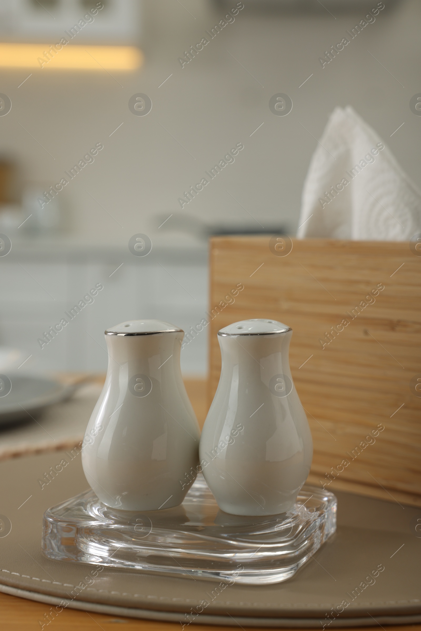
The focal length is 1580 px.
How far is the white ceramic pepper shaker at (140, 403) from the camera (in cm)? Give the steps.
Edges: (146, 319), (137, 511)
Actual span ≈ 8.0 cm
Span in pixels = √((146 − 137)² + (511 − 319)²) = 192 px
Distance = focal length × actual span ÷ span in pixels = 1580 × 8.0 ÷ 192 = 65.8 cm
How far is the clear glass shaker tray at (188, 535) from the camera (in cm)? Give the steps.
Edges: (47, 509), (325, 540)
Actual span ≈ 11.4 cm
Span in pixels = √((325 − 47)² + (540 − 509)²) = 280 px
Distance = focal length × actual span ÷ span in pixels = 1580 × 11.4 ÷ 280 = 64.3 cm
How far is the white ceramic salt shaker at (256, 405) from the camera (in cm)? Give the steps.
Edges: (256, 319), (256, 515)
Actual span ≈ 8.1 cm
Span in pixels = 515 − 319 = 196 px
Distance = focal length × actual span ÷ span in pixels = 1580 × 8.1 ÷ 196 = 65.3 cm
